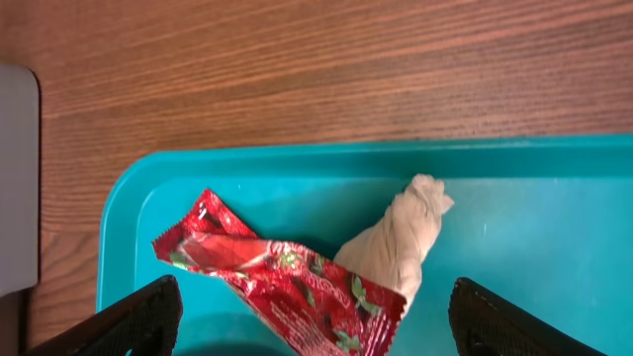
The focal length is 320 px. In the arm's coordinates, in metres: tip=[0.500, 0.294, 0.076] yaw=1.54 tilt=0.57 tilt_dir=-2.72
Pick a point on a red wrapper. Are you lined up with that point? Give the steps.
Red wrapper: pixel (328, 311)
Going straight down, the gripper lands at: (337, 269)
Offset right in the picture ≈ -0.004 m
Offset up in the picture ≈ -0.018 m
Picture right, in the arm's axes = (cos(yaw), sin(yaw)) = (cos(1.54), sin(1.54)) = (0.031, 1.000)
Picture up, in the arm's axes = (-sin(yaw), cos(yaw)) = (-1.000, 0.031)
Move = offset right · picture right + offset up · picture up = -0.004 · (0.031, 1.000) + (-0.018) · (-1.000, 0.031) = (0.018, -0.005) m
Target = tip + move = (0.500, 0.294) + (0.018, -0.005) = (0.518, 0.289) m
Distance to move = √(0.018² + (-0.005)²) = 0.019 m
Lined up (within 0.02 m)? 0.019 < 0.02, so yes
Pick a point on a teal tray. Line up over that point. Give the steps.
Teal tray: pixel (535, 238)
Going straight down, the gripper lands at: (337, 269)
Offset right in the picture ≈ 0.086 m
Offset up in the picture ≈ 0.011 m
Picture right, in the arm's axes = (cos(yaw), sin(yaw)) = (cos(1.54), sin(1.54)) = (0.031, 1.000)
Picture up, in the arm's axes = (-sin(yaw), cos(yaw)) = (-1.000, 0.031)
Move = offset right · picture right + offset up · picture up = 0.086 · (0.031, 1.000) + 0.011 · (-1.000, 0.031) = (-0.008, 0.086) m
Target = tip + move = (0.500, 0.294) + (-0.008, 0.086) = (0.492, 0.380) m
Distance to move = √((-0.008)² + 0.086²) = 0.086 m
Already lined up (within 0.02 m)? 0.086 ≥ 0.02, so no
